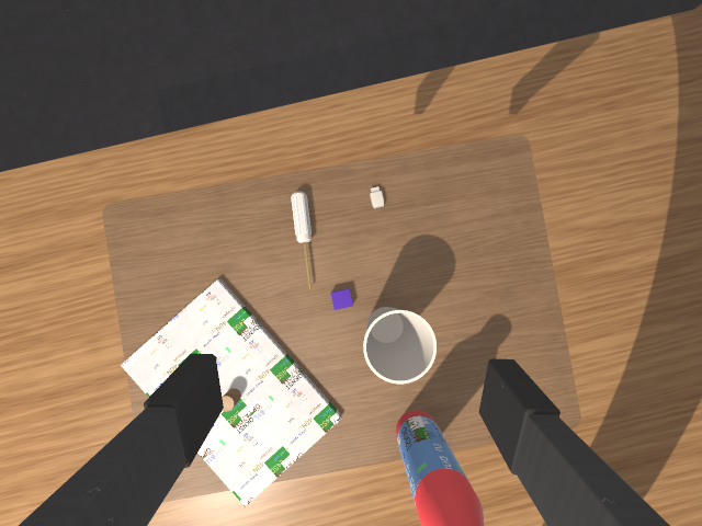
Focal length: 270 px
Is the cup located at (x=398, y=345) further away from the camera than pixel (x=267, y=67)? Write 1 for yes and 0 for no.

0

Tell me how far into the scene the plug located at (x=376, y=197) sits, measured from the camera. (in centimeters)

Approx. 36.2 cm.

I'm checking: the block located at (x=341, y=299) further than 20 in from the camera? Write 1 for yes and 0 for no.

0

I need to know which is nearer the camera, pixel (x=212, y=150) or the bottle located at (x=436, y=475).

The bottle located at (x=436, y=475).

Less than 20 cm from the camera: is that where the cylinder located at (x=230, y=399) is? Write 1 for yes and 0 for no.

0

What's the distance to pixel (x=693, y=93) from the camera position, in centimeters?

Approx. 37.9 cm.

